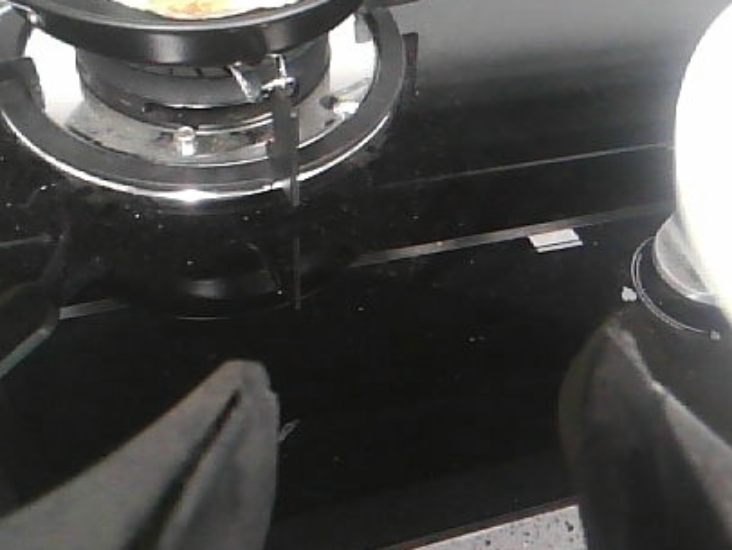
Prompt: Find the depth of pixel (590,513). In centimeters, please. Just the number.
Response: 11.6

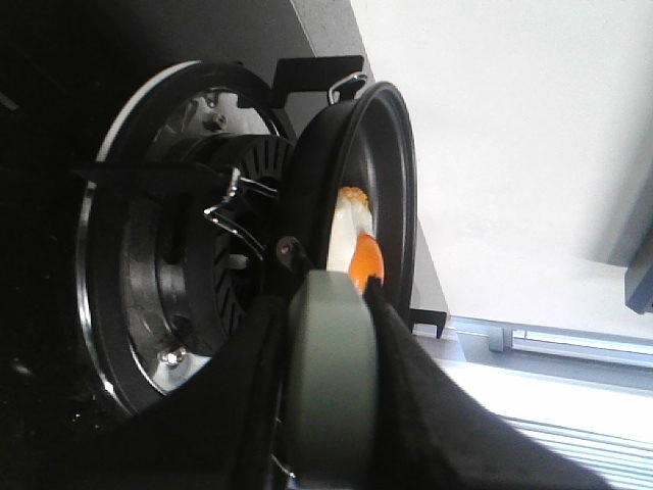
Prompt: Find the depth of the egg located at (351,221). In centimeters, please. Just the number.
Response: 24.2

